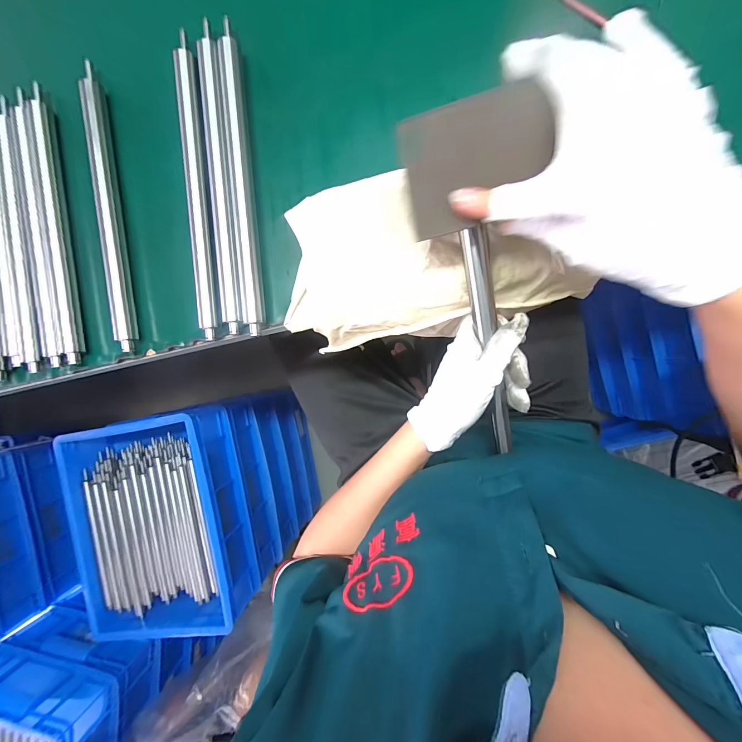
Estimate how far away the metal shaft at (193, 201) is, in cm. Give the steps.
Edge pixels: (180, 28), (210, 340)
True span ≈ 27.7 cm
Span in pixels = √((210 − 180)² + (340 − 28)²) = 313 px
Focal length ≈ 330 px
Distance from the camera = focal length × true span / span in pixels = 330 × 27.7 / 313 = 29.2 cm
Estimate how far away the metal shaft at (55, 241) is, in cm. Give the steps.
Edge pixels: (37, 82), (76, 365)
True span ≈ 28.7 cm
Span in pixels = √((76 − 37)² + (365 − 82)²) = 286 px
Distance from the camera = focal length × true span / span in pixels = 330 × 28.7 / 286 = 33.1 cm
